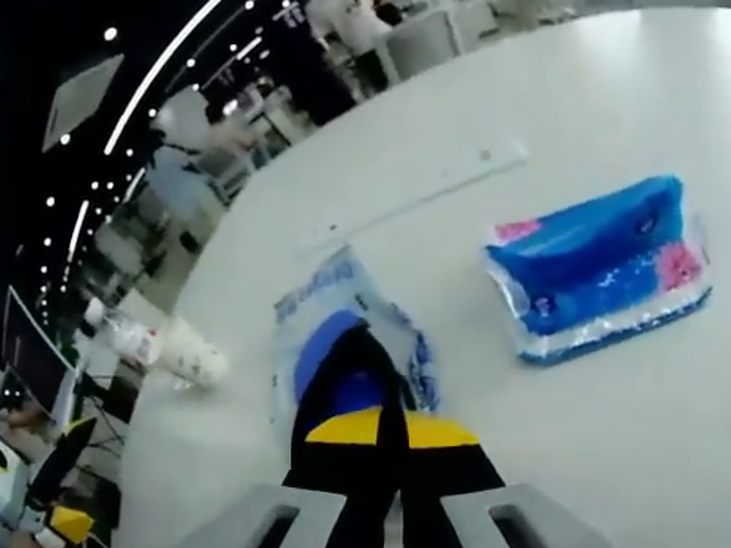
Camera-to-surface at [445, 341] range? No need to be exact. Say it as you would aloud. nineteen centimetres
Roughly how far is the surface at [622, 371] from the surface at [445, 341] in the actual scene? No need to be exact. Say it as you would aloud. eleven centimetres
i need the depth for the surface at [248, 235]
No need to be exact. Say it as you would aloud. fifty-eight centimetres
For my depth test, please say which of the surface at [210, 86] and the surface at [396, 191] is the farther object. the surface at [210, 86]
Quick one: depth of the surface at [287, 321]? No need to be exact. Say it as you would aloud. twenty-eight centimetres
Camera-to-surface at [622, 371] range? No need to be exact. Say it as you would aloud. eleven centimetres
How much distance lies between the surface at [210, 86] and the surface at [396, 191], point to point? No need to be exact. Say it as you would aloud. three hundred forty-one centimetres
